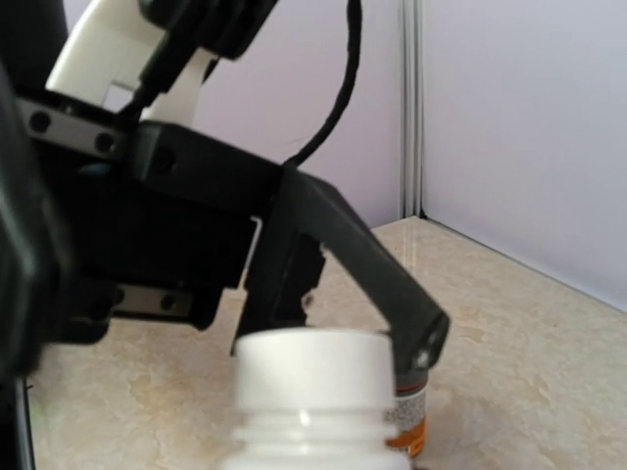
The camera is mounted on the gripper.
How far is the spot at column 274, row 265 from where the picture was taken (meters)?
That's 0.163 m.
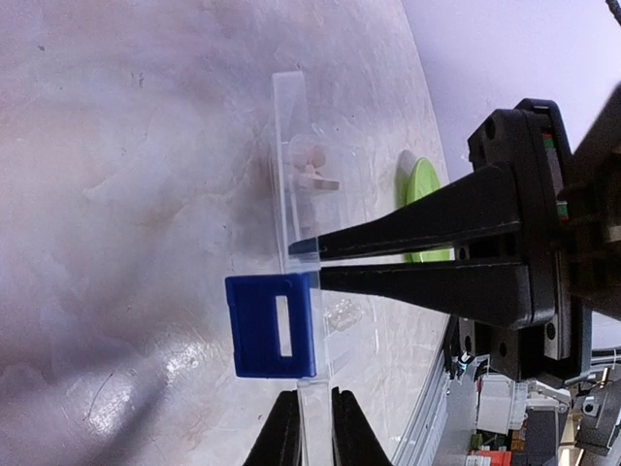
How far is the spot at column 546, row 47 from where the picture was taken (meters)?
That's 0.463 m.
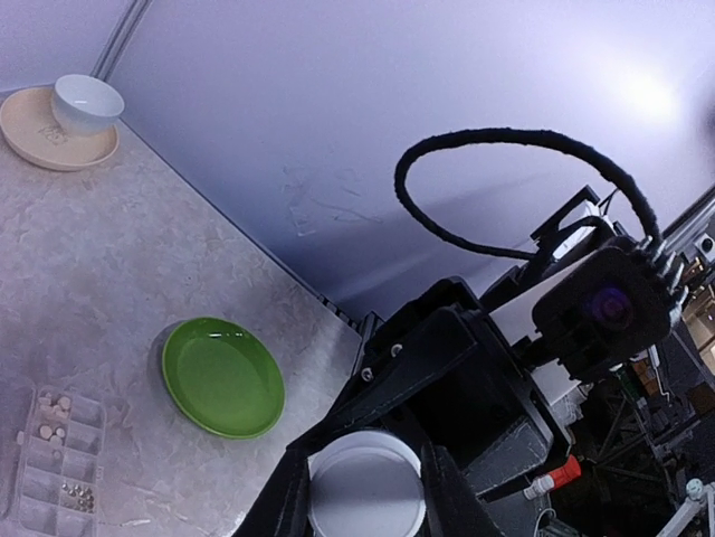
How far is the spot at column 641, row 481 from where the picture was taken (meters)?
That's 2.301 m.
